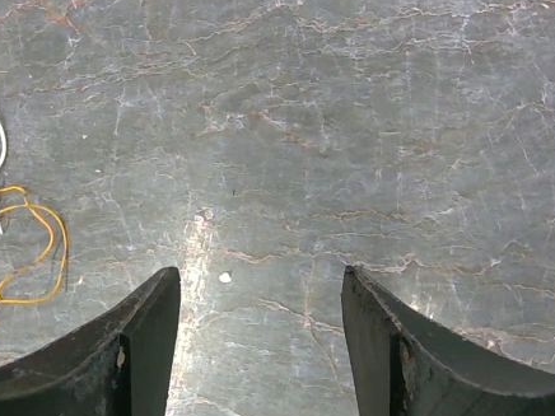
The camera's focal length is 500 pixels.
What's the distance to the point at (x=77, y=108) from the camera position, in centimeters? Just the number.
33.5
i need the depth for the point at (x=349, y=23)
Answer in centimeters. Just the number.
31.0
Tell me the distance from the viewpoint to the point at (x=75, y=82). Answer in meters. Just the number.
0.338
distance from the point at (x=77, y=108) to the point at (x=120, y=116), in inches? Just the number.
1.3
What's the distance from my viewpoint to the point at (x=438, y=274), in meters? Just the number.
0.286
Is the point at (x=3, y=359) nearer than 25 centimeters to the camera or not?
No
